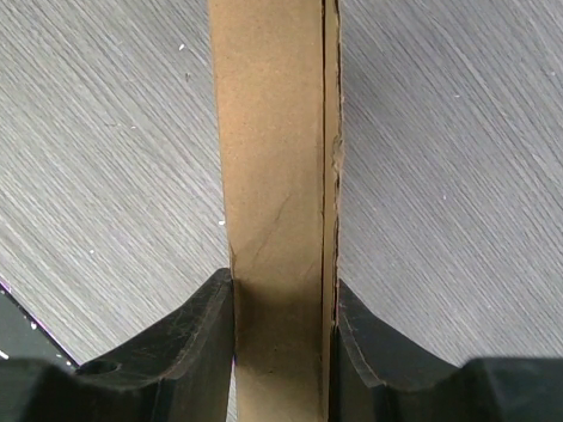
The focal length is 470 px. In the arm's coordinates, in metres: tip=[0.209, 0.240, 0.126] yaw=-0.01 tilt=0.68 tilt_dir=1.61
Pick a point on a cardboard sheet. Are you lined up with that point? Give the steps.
Cardboard sheet: at (274, 19)
Going straight down, the gripper lands at: (278, 281)
Offset right in the image ≈ 0.001 m
Offset up in the image ≈ 0.072 m
Image right, in the arm's axes = (cos(yaw), sin(yaw)) = (cos(-0.01), sin(-0.01)) = (1.000, -0.010)
Image up, in the arm's axes = (-sin(yaw), cos(yaw)) = (0.010, 1.000)
Move = offset right × image right + offset up × image up = 0.001 × (1.000, -0.010) + 0.072 × (0.010, 1.000) = (0.002, 0.072) m
New position = tip + move = (0.209, 0.240) + (0.002, 0.072) = (0.211, 0.312) m
Distance to move = √(0.002² + 0.072²) = 0.072 m
Lined up (within 0.02 m)? 0.072 ≥ 0.02, so no
